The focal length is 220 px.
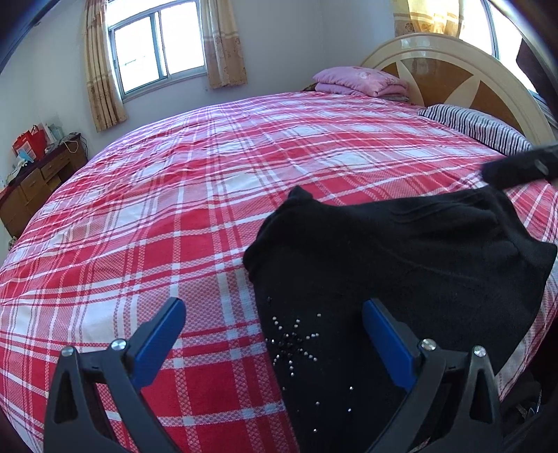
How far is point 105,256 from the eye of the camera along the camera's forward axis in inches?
7.10

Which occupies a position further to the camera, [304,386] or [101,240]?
[101,240]

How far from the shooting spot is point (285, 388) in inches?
3.52

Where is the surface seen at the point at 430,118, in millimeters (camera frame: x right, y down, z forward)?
(663, -497, 603)

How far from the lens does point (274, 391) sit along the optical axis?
0.333 feet

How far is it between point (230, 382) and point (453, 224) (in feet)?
0.660

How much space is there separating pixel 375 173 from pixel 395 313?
20.7 centimetres

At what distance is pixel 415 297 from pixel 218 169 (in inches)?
11.71

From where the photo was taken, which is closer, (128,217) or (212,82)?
(128,217)

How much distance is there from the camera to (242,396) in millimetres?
99

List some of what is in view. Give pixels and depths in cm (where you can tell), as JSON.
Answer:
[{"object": "wooden dresser", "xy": [38, 181]}, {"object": "folded pink blanket", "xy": [359, 82], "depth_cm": 89.2}, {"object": "headboard", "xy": [436, 59]}, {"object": "red plaid bed", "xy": [209, 195], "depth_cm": 25.1}, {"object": "striped pillow", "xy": [478, 127]}]

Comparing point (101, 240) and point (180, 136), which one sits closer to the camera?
point (101, 240)

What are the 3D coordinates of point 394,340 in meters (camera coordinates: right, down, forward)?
(0.050, 0.043, 0.070)

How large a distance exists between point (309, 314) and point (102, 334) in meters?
0.165

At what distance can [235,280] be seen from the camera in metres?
0.156

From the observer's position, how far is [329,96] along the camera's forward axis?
939 millimetres

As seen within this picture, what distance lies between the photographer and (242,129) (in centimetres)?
47.7

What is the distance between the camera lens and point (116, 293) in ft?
0.488
